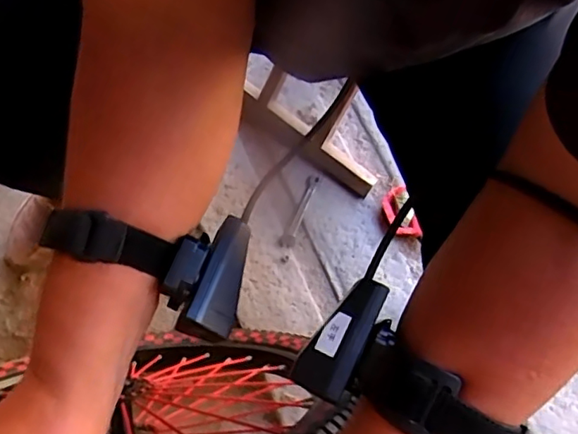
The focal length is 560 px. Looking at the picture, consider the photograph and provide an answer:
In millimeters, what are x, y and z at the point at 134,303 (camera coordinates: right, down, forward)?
(-83, 47, 305)

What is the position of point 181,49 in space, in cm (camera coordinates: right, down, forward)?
(-5.7, -8.9, 29.5)

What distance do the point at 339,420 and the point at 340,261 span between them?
393 millimetres

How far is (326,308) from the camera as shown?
0.812 meters

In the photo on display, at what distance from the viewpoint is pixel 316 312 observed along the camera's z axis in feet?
2.668

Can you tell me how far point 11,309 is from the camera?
851 millimetres

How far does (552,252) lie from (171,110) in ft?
0.673

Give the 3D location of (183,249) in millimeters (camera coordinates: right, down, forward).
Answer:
(-59, 18, 315)

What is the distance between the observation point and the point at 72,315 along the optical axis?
28.9cm

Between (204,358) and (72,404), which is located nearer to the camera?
(72,404)

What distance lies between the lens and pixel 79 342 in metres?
0.289

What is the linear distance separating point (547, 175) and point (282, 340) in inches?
13.07

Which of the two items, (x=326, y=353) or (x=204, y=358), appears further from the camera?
(x=204, y=358)

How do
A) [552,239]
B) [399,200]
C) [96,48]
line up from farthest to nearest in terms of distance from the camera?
1. [399,200]
2. [96,48]
3. [552,239]

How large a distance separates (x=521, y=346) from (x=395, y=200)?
0.572 m

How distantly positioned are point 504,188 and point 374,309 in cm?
9.4

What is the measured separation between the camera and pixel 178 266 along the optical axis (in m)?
0.312

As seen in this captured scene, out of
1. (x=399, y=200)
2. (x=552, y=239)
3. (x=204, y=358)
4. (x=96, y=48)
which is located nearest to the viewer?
(x=552, y=239)

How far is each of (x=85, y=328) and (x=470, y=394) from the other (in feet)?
0.640

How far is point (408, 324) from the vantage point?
0.987 feet

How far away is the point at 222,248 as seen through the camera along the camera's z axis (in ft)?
1.073

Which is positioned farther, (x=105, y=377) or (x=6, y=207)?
(x=6, y=207)

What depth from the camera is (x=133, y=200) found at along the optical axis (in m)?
0.300
